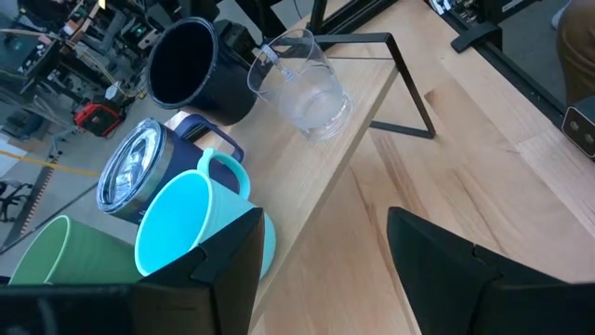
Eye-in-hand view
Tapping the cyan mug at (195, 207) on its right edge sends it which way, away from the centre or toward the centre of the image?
Away from the centre
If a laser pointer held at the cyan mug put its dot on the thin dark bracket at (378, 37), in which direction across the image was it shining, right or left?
Right
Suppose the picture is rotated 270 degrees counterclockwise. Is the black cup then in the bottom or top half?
Top
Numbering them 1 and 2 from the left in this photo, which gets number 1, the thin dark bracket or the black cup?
The black cup
